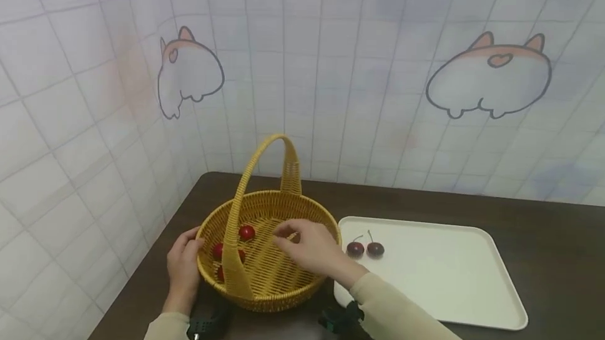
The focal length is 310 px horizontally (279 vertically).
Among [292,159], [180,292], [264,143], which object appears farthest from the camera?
[292,159]

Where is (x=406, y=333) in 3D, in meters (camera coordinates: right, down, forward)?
(0.123, 0.216, 0.380)

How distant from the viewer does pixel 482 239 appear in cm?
61.8

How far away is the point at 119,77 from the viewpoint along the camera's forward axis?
41.7 cm

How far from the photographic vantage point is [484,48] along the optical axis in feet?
1.74

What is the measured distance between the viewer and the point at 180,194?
0.72 metres

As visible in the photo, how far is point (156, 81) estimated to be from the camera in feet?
1.69

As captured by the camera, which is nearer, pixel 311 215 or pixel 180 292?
pixel 180 292

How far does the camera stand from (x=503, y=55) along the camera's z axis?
0.53 metres

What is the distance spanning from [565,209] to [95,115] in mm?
944

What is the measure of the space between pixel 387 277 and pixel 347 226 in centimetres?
14.2

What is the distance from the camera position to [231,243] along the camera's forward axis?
38.2 centimetres

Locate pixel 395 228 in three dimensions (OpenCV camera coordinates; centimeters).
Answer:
(19.2, 13.5, 65.4)

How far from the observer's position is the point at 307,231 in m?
0.47

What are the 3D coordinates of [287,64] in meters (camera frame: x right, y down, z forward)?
(-0.031, -0.237, 0.617)

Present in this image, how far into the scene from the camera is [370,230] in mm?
657

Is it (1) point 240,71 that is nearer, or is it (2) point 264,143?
(2) point 264,143

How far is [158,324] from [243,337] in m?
0.14

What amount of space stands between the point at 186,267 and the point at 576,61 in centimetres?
74.8

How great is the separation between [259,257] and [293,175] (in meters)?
0.19

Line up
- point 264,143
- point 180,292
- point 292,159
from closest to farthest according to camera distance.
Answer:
point 264,143 → point 180,292 → point 292,159

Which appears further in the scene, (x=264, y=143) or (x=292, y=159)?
(x=292, y=159)

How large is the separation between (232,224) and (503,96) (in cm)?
55.4
